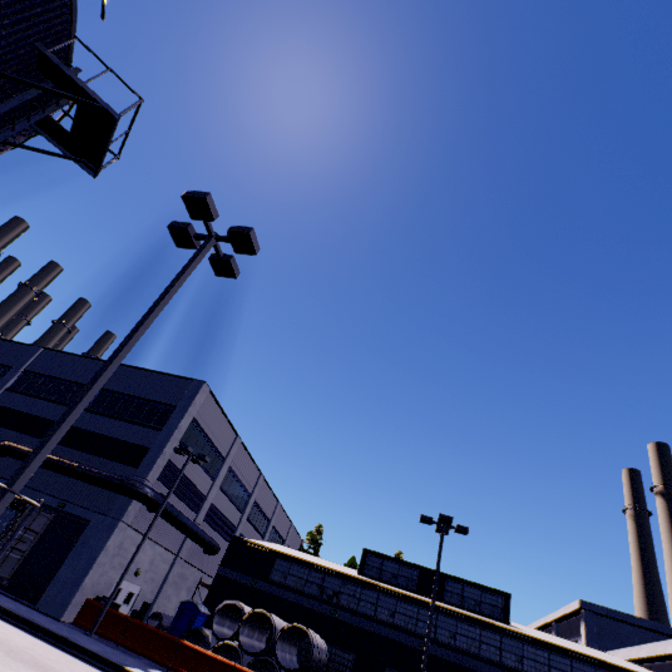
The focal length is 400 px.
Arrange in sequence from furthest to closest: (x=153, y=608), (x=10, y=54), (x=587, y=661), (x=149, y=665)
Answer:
(x=153, y=608) → (x=587, y=661) → (x=149, y=665) → (x=10, y=54)

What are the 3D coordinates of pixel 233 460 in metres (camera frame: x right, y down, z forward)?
(-9.05, 11.02, 34.52)

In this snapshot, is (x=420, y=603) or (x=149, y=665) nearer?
(x=149, y=665)

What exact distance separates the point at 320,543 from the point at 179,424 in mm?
37915

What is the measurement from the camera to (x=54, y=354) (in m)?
32.4

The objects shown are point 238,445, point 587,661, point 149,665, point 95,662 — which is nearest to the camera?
point 95,662

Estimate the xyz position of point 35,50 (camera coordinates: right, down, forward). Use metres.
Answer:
(-6.83, -6.44, 9.17)

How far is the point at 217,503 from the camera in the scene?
32819 mm

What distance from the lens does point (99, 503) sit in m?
23.2

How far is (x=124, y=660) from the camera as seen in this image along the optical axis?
1550 centimetres

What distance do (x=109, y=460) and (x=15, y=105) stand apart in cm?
2214

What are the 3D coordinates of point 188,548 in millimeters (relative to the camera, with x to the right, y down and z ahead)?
(-11149, 16039, 29197)

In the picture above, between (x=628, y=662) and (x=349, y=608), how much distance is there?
21.4 metres

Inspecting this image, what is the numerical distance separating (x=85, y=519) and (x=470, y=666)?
24.6 meters

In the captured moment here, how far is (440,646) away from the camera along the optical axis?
24.4 metres

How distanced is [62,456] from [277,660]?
57.0 feet

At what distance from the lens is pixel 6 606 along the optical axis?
1650 centimetres

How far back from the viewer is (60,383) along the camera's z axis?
30.3 m

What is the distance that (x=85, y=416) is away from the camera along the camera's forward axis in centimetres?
2770

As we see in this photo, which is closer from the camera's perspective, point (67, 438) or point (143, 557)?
point (143, 557)

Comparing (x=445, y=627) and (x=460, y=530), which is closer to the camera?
(x=460, y=530)

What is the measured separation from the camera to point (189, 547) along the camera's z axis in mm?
29718

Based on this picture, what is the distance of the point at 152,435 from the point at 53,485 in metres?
6.47
